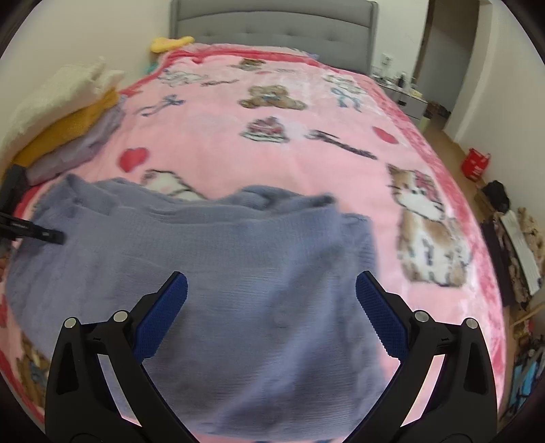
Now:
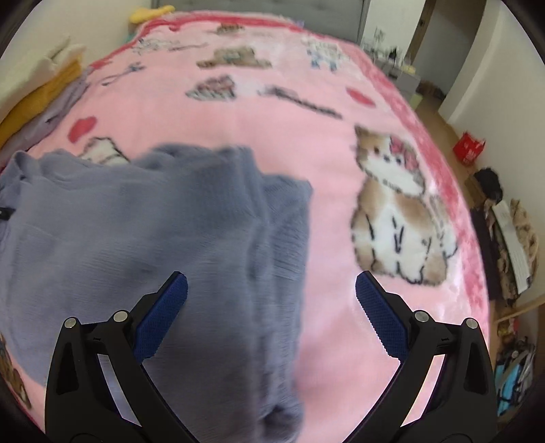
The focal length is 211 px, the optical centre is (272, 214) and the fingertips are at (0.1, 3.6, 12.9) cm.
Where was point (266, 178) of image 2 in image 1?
[346, 217]
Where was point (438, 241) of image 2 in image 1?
[457, 253]
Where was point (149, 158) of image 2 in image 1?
[241, 198]
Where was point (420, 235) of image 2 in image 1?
[444, 250]
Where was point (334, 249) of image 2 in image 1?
[389, 266]
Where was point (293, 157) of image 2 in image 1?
[348, 196]
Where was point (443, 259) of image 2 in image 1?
[461, 267]
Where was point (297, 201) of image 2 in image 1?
[366, 232]
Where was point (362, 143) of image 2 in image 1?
[395, 180]
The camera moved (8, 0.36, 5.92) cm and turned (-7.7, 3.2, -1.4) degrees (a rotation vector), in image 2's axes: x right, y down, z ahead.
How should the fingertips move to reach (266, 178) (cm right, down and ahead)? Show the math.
In image 1: (346, 217)
Lens distortion: small
Without the rotation = (346, 217) rotated by (7.7, -3.2, 1.4) degrees = (334, 190)
Disparity in x = 334 - 266 = 68 px
Pixels from centre = 334 - 272 = 62 px
Depth = (focal length * move right - pixels from centre * move ahead) / disparity = (211 * 8 - 62 * 5.92) / 68 = (1688 - 367.04) / 68 = 1320.96 / 68 = 19.4 cm
Right of the camera = (x - centre x) * depth / focal length = (266 - 272) * 19.4 / 211 = -0.6 cm
Down from the camera = (y - centre y) * depth / focal length = (178 - 214) * 19.4 / 211 = -3.3 cm
From the fingertips = (right, down, depth) - fingertips = (-0.6, -3.3, 19.4) - (0.1, 3.6, 12.9) = (-0.7, -6.9, 6.5) cm
Between the fingers? no
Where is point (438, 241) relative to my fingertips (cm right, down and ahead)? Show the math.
In image 1: (457, 253)
Lens distortion: too large to triangulate
Depth ≈ 22.4 cm
Right of the camera ≈ 23.3 cm
Down from the camera ≈ 3.7 cm
From the fingertips = (right, down, depth) - fingertips = (23.3, 3.7, 22.4) - (0.1, 3.6, 12.9) = (23.2, 0.1, 9.5) cm
Between the fingers? no
